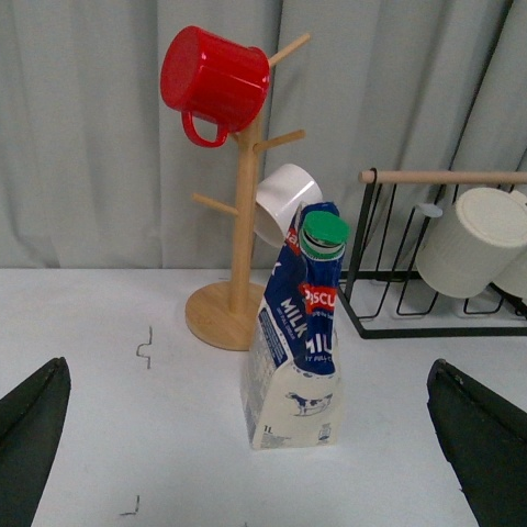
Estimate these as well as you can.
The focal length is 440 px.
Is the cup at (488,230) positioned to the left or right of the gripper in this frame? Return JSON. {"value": "right"}
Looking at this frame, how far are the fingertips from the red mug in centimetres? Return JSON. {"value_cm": 29.9}
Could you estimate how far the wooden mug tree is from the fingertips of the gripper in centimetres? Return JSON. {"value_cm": 42.6}
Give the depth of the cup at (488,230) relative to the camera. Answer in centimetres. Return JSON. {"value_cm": 41.0}
